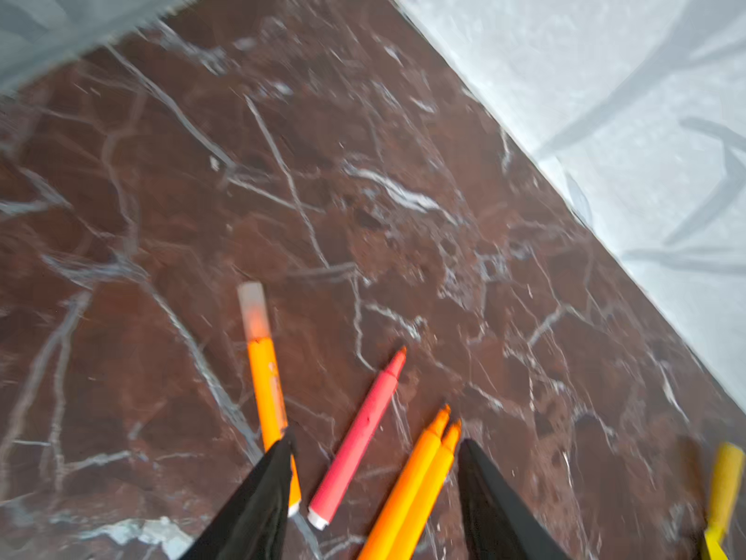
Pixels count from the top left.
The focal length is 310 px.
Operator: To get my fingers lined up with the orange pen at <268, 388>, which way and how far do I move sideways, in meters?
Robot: 0.065 meters left to line up with the orange pen at <268, 388>.
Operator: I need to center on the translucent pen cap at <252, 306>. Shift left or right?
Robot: Left for the translucent pen cap at <252, 306>.
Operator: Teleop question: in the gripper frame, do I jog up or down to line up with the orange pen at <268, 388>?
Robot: In gripper coordinates, the vertical direction toward the orange pen at <268, 388> is down.
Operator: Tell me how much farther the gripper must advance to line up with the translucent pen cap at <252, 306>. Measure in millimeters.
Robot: I'd say 116 millimeters.
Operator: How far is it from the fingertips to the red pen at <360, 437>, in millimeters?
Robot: About 128 millimeters.
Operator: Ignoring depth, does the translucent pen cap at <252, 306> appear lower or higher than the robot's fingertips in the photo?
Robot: In the photo, the translucent pen cap at <252, 306> appears higher than the robot's fingertips.
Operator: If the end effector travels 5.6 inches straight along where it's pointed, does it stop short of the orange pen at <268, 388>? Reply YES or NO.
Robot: NO
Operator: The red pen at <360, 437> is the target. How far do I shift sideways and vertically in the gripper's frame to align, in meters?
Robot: The in-plane displacement from the gripper axis to the red pen at <360, 437> amounts to 0.008 meters left and 0.097 meters down.
